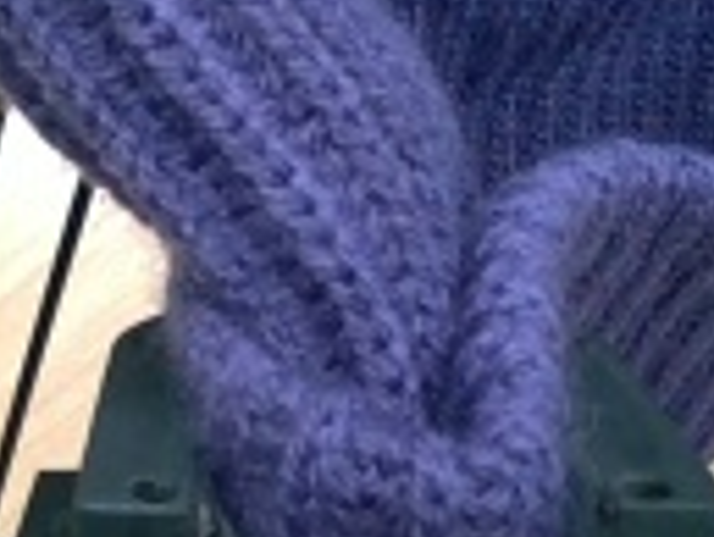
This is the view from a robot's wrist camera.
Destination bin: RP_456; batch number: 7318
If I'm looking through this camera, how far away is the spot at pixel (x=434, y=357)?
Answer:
3.0 inches.
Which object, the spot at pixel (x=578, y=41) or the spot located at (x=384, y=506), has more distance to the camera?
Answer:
The spot at pixel (x=578, y=41).
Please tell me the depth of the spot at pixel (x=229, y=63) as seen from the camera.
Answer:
2.7 inches.
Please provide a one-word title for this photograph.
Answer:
Knitwear
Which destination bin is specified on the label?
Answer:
The specified destination bin is RP_456.
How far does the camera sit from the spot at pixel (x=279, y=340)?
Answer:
2.9 inches.
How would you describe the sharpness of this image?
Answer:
The image is rather blurry and lacks fine detail.
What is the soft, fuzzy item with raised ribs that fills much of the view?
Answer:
A piece of knitted fabric
